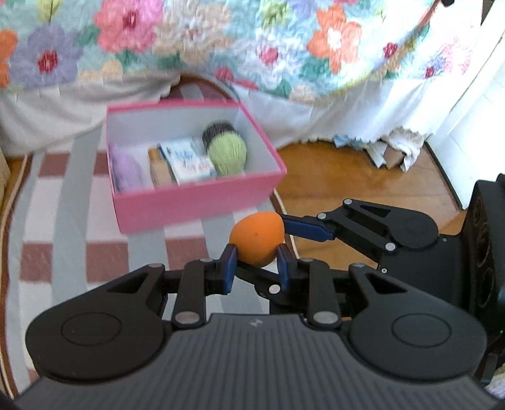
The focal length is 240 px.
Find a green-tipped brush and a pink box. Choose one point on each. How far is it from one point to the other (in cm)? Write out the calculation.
Green-tipped brush: at (226, 150), depth: about 43.7 cm
Pink box: at (195, 202), depth: about 34.8 cm
Difference in the image plane: about 10.1 cm
Depth difference = 43.7 - 34.8 = 8.9 cm
Distance = sqrt(difference in the image plane^2 + depth difference^2) = sqrt(10.1^2 + 8.9^2) = 13.5 cm
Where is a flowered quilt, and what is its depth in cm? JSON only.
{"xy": [221, 40], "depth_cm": 36.9}
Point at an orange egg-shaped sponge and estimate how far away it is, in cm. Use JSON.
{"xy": [256, 237], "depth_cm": 15.1}
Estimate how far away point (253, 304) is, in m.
0.348
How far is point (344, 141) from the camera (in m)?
0.743
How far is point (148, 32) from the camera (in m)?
0.336
